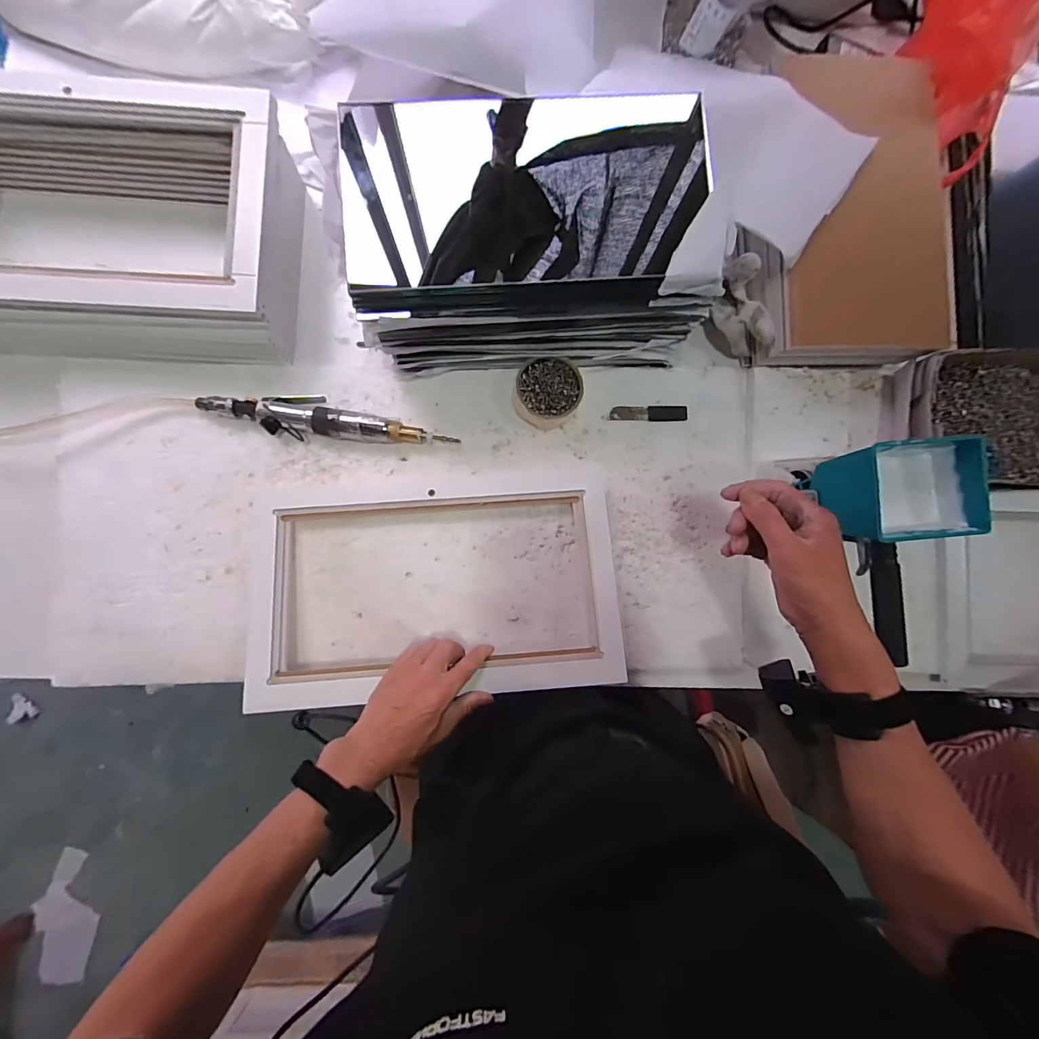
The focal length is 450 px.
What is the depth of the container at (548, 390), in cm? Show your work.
Edge pixels: (548, 358), (548, 430)
Physical span: about 9.1 cm
Span in the image = 430 - 358 = 72 px
Depth = focal length * physical span / span in the image = 450 * 9.1 / 72 = 56.9 cm
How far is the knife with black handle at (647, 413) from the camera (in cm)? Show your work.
Edge pixels: (609, 413), (688, 413)
Physical span: about 10.4 cm
Span in the image = 688 - 609 = 79 px
Depth = focal length * physical span / span in the image = 450 * 10.4 / 79 = 59.2 cm
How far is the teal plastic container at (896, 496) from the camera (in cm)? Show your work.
Edge pixels: (800, 488), (987, 473)
Physical span: about 18.8 cm
Span in the image = sqrt((987 - 800)^2 + (488 - 473)^2) = 188 px
Depth = focal length * physical span / span in the image = 450 * 18.8 / 188 = 45.0 cm
